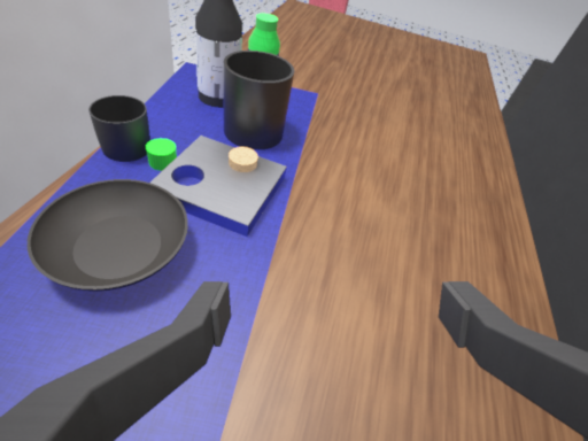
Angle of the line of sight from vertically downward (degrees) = 44°
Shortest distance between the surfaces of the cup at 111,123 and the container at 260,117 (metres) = 0.09 meters
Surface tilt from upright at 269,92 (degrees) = 1°
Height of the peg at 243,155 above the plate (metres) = 0.01 meters
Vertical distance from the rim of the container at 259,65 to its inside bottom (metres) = 0.09 meters
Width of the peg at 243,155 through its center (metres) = 0.03 meters
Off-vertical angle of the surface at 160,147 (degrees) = 90°
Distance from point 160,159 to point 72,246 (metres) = 0.13 meters
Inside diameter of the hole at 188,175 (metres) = 0.03 meters
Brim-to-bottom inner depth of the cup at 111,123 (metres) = 0.04 meters
